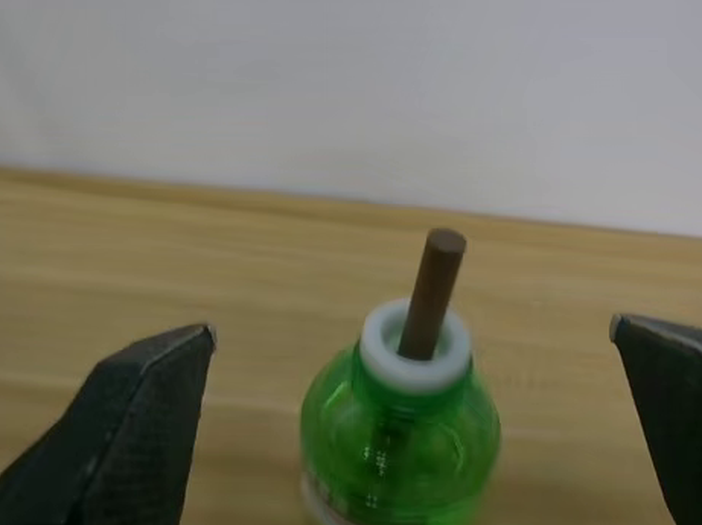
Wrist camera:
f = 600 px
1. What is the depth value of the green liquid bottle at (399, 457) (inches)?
about 4.2 in
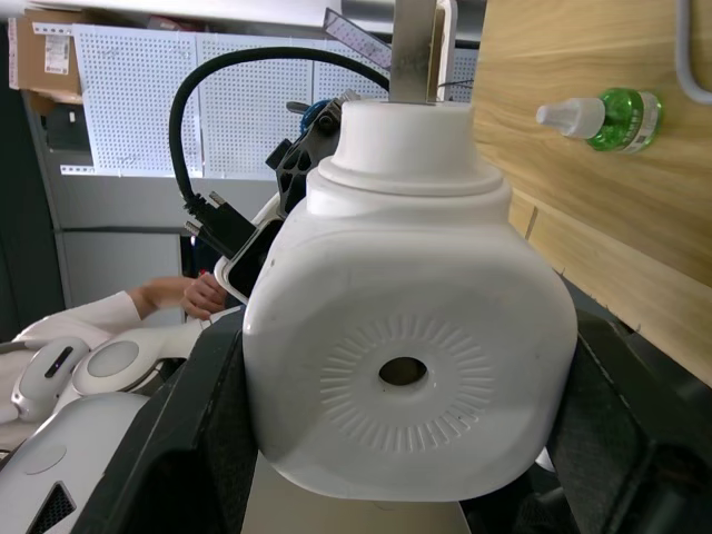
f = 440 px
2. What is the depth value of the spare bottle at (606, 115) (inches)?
about 12.1 in
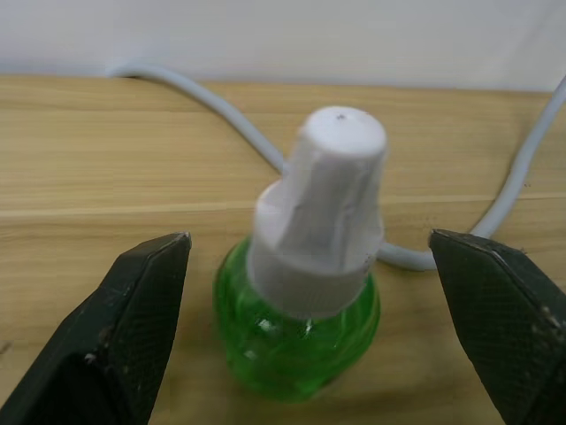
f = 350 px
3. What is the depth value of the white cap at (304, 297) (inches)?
about 2.8 in
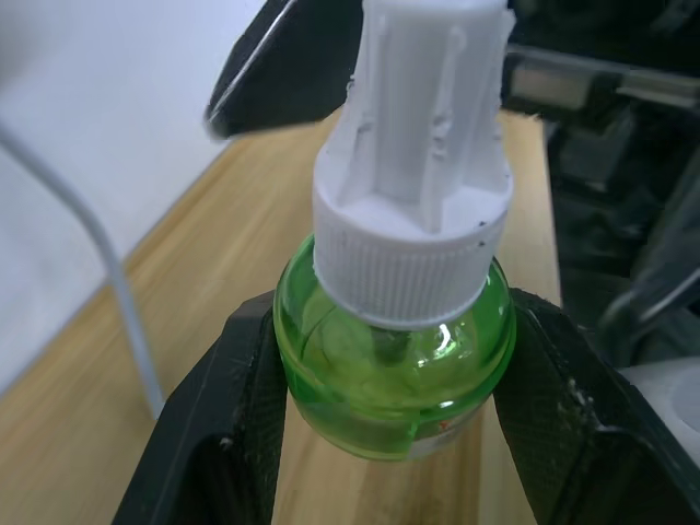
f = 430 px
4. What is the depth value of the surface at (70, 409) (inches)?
about 7.8 in
